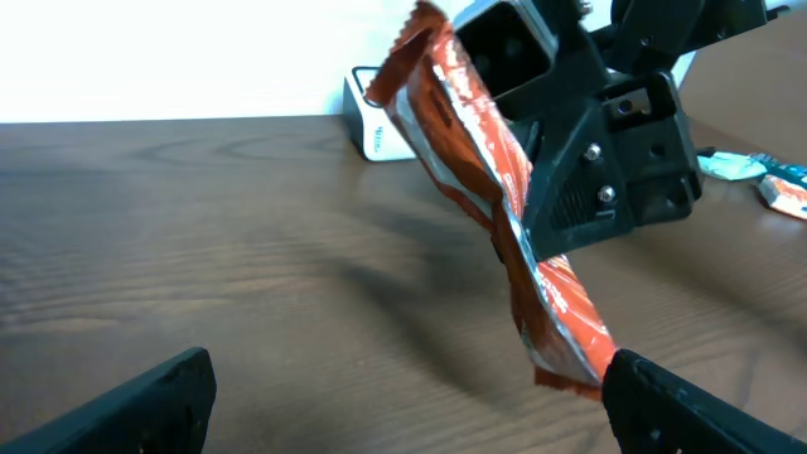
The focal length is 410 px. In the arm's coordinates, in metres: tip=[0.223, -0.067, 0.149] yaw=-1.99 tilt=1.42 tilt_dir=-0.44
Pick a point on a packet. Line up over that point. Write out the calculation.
Packet: at (426, 87)
Going straight down, the gripper lands: below the picture
Offset right in the picture: about 0.002 m
Offset up in the picture: about 0.093 m
Picture right, in the arm's axes = (cos(yaw), sin(yaw)) = (cos(-1.99), sin(-1.99)) = (-0.407, -0.913)
Picture up, in the arm's axes = (-sin(yaw), cos(yaw)) = (0.913, -0.407)
Move = offset right * picture right + offset up * picture up = 0.002 * (-0.407, -0.913) + 0.093 * (0.913, -0.407) = (0.084, -0.040) m
Target = tip + move = (0.223, -0.067) + (0.084, -0.040) = (0.307, -0.107) m
Length of the move = sqrt(0.084^2 + (-0.040)^2) = 0.093 m
Lined up to begin with (within 0.02 m)? 0.093 >= 0.02, so no
